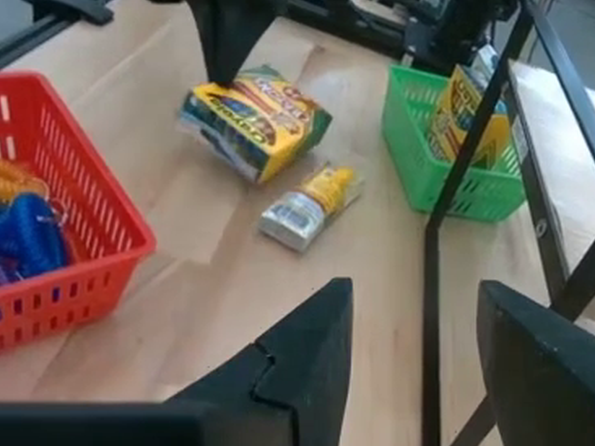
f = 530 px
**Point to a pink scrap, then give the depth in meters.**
I can't see the pink scrap here.

**What's the z-distance of the box seen at (257, 122) from the camera? Use a full sentence.**
The box seen at (257, 122) has a depth from the camera of 0.366 meters.

